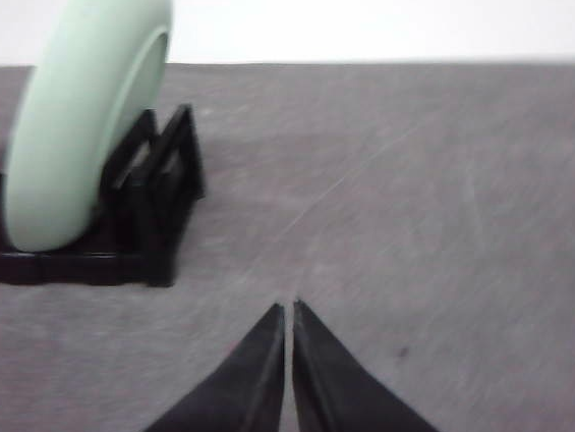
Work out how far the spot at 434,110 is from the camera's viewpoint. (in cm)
52 cm
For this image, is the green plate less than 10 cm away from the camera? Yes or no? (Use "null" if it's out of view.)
No
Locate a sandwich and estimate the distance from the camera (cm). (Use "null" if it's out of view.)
null
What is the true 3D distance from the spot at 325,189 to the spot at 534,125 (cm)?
25 cm
